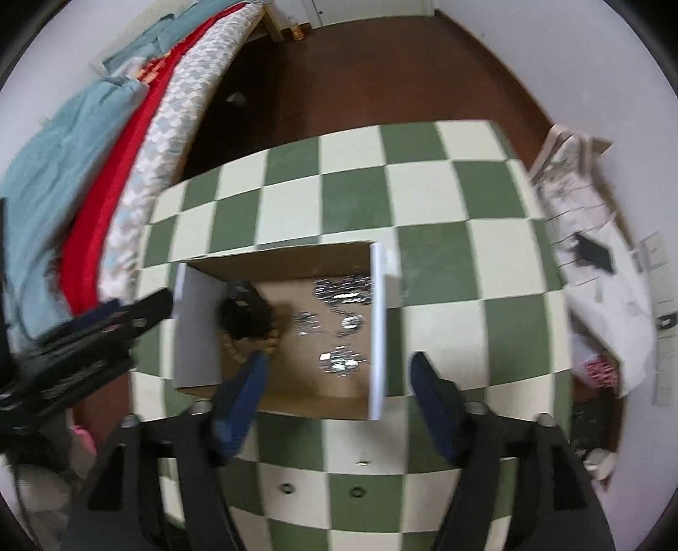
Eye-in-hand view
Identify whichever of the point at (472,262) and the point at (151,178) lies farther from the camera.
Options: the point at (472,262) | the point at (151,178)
the point at (151,178)
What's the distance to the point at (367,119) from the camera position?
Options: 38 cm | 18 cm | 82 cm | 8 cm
82 cm
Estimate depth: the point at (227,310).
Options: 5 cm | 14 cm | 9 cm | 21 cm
21 cm
